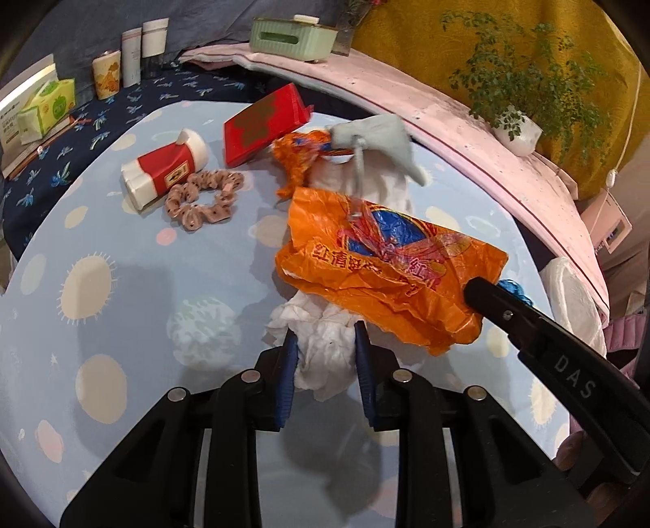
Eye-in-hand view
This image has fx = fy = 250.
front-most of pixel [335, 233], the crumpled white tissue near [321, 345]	crumpled white tissue near [321, 345]
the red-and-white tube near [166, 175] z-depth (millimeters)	178
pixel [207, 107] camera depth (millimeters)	331
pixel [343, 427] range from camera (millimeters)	131
